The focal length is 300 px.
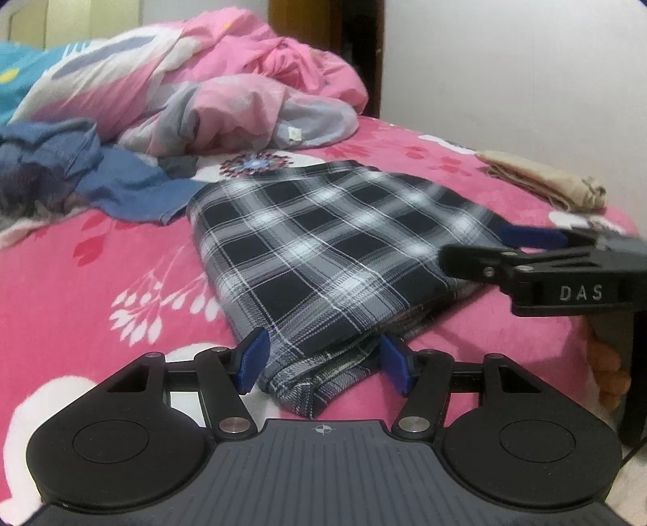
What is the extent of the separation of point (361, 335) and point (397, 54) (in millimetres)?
2007

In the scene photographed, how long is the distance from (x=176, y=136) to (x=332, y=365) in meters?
0.503

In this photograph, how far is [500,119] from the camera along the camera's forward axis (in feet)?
3.833

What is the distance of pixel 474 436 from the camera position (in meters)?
0.053

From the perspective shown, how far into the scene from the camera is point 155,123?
0.467 m

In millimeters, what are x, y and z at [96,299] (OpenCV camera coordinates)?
(-196, 26, 205)

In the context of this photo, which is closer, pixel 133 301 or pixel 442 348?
pixel 442 348

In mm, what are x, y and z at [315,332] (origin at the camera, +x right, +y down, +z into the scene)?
(-6, 34, 159)

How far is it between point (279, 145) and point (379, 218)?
15.12 inches

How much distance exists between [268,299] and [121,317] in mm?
121

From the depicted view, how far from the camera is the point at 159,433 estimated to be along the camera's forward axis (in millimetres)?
53

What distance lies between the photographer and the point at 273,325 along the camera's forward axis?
165 mm

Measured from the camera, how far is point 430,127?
1567 mm

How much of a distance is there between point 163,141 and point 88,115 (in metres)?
0.177

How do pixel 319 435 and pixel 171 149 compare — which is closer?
pixel 319 435

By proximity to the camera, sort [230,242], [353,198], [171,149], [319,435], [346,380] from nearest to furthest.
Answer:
[319,435] → [346,380] → [230,242] → [353,198] → [171,149]

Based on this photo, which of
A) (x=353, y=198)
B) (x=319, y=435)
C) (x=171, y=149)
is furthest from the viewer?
(x=171, y=149)

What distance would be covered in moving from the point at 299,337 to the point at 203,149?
0.504m

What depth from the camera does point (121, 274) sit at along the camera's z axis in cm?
23.8

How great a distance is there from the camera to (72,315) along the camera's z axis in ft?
0.607

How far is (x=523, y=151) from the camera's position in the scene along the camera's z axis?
1.129 m

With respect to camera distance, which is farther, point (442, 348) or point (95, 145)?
point (95, 145)

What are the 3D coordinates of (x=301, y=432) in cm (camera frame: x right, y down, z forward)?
(-0.6, 3.7, 6.1)
